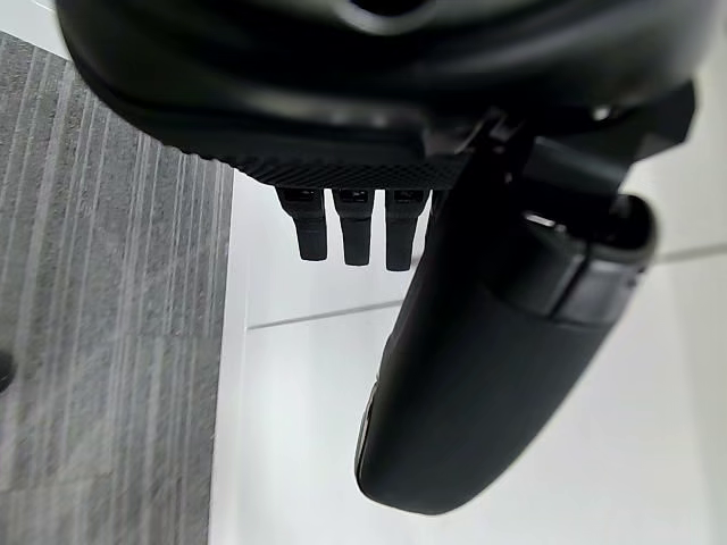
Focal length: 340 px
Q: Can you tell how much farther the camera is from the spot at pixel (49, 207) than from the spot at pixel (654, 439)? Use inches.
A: 12.4
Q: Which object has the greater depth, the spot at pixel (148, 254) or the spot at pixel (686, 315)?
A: spot at pixel (148, 254)
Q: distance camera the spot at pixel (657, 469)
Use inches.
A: 7.5
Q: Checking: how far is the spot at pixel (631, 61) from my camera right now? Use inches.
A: 1.6
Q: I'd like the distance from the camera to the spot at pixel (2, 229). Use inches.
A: 18.4
